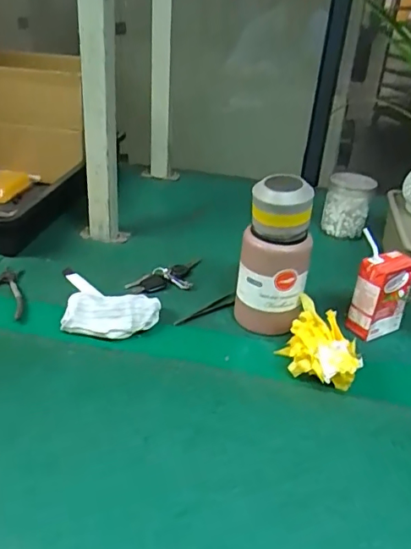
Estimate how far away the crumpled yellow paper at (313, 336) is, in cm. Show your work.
Opposite edges: (290, 331), (363, 364)
Physical size ≈ 9.8 cm
Size in pixels = √((363 - 290)² + (364 - 331)²) = 80 px
Focal length ≈ 510 px
Distance = focal length × physical size / size in pixels = 510 × 9.8 / 80 = 62.5 cm
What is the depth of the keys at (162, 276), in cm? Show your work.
Opposite edges: (124, 287), (200, 260)
Physical size ≈ 12.6 cm
Size in pixels = √((200 - 124)² + (287 - 260)²) = 81 px
Distance = focal length × physical size / size in pixels = 510 × 12.6 / 81 = 79.3 cm
